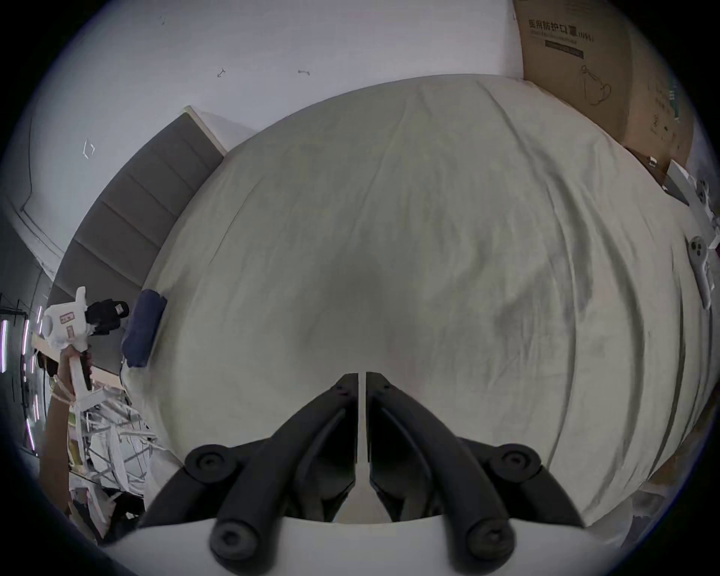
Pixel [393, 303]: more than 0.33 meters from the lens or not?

no

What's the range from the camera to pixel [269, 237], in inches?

Around 10.8 inches.

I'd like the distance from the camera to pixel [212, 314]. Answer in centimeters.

Somewhere near 24.7 centimeters.

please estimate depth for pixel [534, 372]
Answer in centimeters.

Its depth is about 11.1 centimeters.

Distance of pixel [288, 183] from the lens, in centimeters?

33.2 centimeters, roughly.

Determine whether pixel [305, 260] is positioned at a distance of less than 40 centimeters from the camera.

yes

